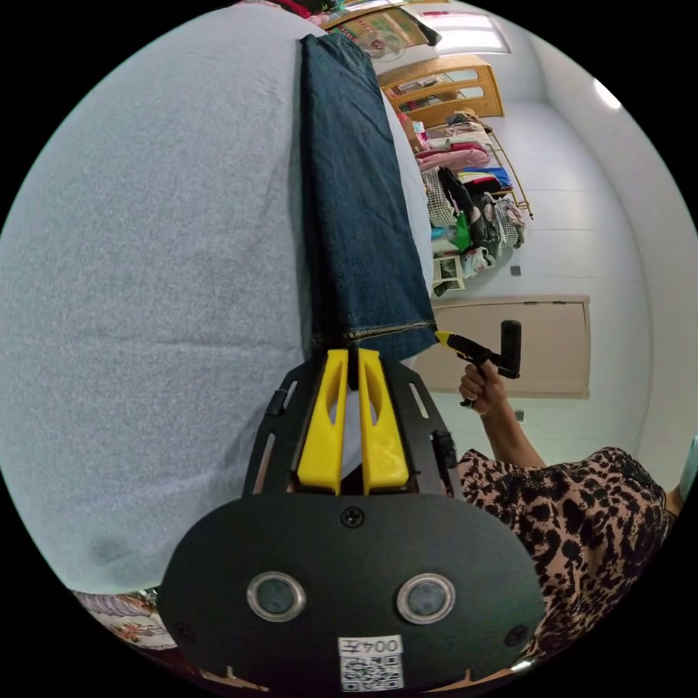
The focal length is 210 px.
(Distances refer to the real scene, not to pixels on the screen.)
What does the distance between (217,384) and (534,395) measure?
3272mm

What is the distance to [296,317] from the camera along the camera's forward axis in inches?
8.64

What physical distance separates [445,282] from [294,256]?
273.5 cm

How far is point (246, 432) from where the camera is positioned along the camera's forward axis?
0.552 ft

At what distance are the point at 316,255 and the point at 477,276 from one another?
9.993 feet

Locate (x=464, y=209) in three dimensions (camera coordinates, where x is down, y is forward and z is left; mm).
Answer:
(-1525, 1747, -1248)

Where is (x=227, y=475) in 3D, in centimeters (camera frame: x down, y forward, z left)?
(11.2, 14.6, 11.0)

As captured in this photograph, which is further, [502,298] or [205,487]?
[502,298]

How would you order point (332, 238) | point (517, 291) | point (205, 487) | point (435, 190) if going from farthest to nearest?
point (517, 291)
point (435, 190)
point (332, 238)
point (205, 487)

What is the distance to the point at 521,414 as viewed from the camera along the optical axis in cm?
217.7

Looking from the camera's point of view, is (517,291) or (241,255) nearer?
(241,255)

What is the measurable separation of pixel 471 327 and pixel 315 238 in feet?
9.512

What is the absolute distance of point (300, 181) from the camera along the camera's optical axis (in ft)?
0.690

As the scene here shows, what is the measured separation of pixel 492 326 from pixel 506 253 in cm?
106.5

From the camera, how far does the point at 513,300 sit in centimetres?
221.9

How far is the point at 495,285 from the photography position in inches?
92.60

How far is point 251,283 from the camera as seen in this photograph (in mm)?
175

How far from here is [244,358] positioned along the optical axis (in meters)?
0.172

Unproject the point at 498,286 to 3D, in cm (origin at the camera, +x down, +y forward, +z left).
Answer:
(-87.9, 233.4, -203.6)

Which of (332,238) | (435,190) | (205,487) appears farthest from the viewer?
(435,190)

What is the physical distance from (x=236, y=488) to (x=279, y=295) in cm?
19.4

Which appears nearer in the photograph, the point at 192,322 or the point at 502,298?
the point at 192,322

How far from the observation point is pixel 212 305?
0.478ft
